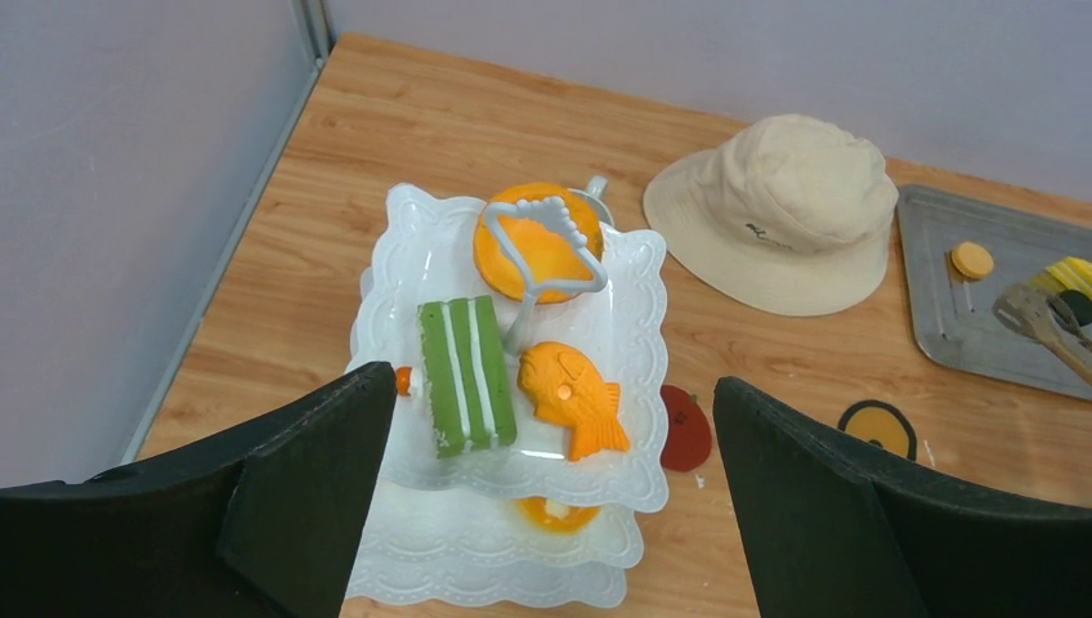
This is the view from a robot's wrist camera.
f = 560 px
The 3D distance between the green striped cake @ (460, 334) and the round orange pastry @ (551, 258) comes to 2.2 in.
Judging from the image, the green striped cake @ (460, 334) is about 2.5 in long.
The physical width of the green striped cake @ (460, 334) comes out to 1.3 in.
